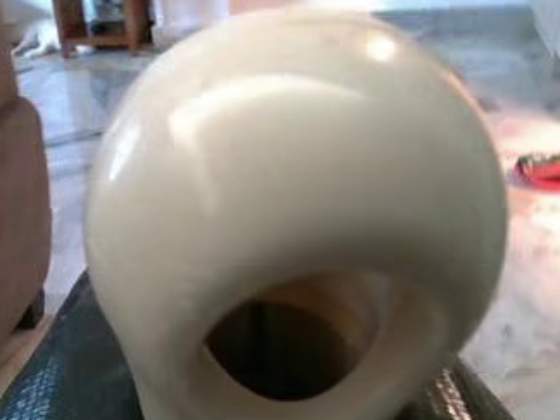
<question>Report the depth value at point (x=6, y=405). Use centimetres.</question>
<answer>6.8 cm, roughly.</answer>
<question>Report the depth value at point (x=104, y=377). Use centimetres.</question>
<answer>6.5 cm, roughly.</answer>
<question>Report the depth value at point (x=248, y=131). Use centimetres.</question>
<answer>6.2 cm, roughly.</answer>
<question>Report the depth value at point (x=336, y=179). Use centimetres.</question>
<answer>6.2 cm, roughly.</answer>
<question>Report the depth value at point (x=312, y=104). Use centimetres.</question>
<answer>6.3 cm, roughly.</answer>
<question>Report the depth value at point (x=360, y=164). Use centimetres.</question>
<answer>6.2 cm, roughly.</answer>
